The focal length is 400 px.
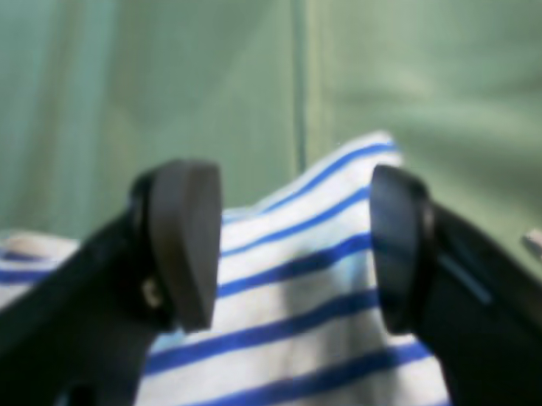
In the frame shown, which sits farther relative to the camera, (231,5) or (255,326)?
(231,5)

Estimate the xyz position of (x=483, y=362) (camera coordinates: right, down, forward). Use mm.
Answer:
(38, 29, 69)

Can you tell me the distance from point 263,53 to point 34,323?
19.3 cm

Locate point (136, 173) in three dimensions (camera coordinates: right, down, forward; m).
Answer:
(-0.067, -0.014, 0.208)

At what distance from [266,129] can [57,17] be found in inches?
5.96

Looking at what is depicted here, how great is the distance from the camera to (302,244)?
0.170m

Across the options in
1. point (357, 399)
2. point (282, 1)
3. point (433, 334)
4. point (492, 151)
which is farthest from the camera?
point (282, 1)

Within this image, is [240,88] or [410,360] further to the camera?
[240,88]

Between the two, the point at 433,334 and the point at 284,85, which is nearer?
the point at 433,334

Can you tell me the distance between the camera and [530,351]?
5.8 centimetres

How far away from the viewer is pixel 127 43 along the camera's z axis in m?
0.239

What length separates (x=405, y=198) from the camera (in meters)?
0.090

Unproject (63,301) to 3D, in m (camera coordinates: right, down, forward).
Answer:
(-0.034, 0.016, 0.068)

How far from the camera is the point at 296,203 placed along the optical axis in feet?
0.597

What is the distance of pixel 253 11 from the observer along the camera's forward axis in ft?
0.778

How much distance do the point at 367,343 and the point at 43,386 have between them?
0.379ft

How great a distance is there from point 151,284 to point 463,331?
6.5 cm

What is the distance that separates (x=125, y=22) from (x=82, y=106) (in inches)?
2.28

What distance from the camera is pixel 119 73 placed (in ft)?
0.761

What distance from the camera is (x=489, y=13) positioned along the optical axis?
21.6cm

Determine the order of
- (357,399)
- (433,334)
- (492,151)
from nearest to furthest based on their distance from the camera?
(433,334) → (357,399) → (492,151)

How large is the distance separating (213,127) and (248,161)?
2.7 centimetres

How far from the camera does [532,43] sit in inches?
8.03
